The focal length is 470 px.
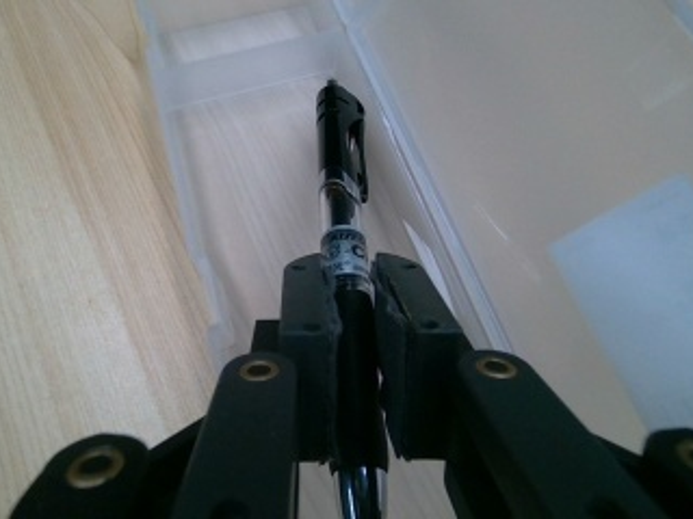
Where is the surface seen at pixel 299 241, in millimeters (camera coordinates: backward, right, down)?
(-158, -16, -6)

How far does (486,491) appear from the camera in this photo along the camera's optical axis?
0.220 ft

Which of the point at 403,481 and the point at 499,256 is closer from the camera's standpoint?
the point at 403,481

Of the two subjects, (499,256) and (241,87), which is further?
(241,87)

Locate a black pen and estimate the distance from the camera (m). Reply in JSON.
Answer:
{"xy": [343, 163], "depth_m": 0.133}

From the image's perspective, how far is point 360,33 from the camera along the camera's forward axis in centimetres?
19.7

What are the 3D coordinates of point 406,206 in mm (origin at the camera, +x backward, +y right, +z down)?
(-166, 20, -18)

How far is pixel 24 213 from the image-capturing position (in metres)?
0.155

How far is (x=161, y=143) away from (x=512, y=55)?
0.475 feet

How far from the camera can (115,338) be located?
141mm

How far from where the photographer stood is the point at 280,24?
196 mm

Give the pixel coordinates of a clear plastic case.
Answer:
[525, 163]

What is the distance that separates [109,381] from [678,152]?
0.213 meters

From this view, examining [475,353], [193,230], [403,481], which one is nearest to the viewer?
[475,353]

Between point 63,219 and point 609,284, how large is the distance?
185 millimetres

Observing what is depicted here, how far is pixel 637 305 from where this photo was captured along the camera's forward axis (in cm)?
15.7

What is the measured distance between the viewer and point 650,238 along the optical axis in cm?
16.7

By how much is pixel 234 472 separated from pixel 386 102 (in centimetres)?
15.9

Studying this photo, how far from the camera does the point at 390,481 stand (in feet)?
0.414
